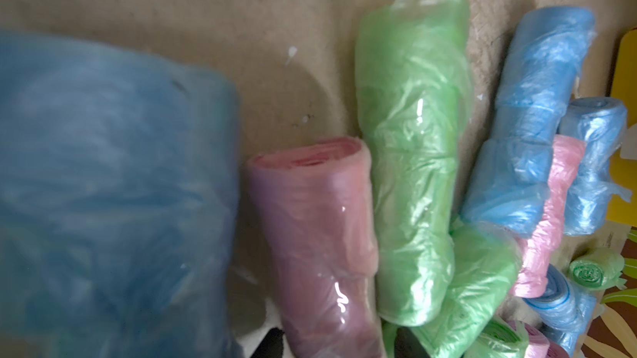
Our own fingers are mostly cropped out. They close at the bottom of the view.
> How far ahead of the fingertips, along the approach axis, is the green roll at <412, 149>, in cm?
2.3 cm.
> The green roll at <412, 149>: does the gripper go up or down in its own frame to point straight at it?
Up.
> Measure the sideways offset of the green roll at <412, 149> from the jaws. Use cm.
2.4 cm to the right.
